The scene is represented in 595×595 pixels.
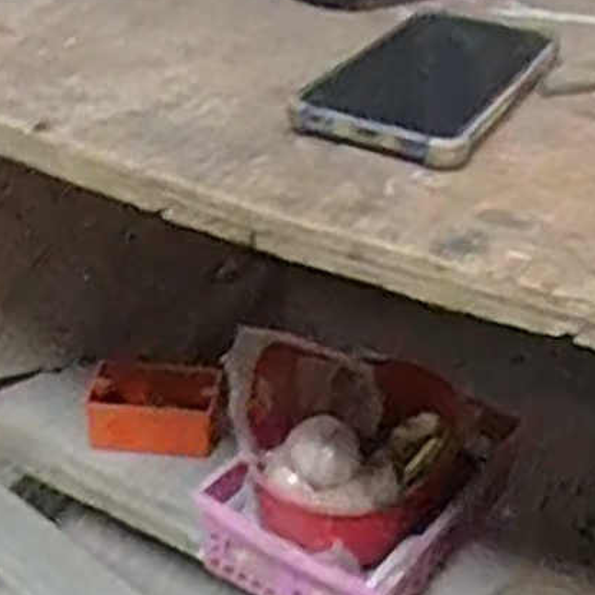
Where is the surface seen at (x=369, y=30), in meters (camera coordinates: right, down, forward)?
(0.038, -0.143, 0.581)

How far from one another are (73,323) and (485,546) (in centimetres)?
38.3

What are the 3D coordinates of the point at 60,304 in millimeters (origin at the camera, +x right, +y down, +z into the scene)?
(-196, 5, 925)

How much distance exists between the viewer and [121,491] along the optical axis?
0.894 meters

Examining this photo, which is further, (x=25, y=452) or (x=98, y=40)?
(x=25, y=452)

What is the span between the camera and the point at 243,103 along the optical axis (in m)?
0.490

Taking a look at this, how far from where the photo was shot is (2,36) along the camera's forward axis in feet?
1.768

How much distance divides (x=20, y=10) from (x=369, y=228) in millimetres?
271

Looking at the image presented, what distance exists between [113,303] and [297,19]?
15.60 inches

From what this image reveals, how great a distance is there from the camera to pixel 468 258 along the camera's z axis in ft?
1.254

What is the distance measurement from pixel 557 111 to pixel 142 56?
0.199m

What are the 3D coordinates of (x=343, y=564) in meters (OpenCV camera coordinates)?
(0.031, 0.179, 0.750)

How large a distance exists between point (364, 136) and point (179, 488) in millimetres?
503

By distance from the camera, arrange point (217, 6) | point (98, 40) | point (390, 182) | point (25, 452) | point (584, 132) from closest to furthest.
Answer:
point (390, 182) < point (584, 132) < point (98, 40) < point (217, 6) < point (25, 452)

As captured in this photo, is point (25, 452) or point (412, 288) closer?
point (412, 288)

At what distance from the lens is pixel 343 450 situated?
753mm

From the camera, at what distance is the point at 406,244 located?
0.390 metres

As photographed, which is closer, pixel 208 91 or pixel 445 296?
pixel 445 296

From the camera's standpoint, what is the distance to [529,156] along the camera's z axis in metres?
0.462

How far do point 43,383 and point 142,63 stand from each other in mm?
493

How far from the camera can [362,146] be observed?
0.449m

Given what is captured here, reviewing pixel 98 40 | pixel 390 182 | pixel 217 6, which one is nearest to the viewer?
pixel 390 182

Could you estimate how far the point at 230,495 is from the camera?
804mm
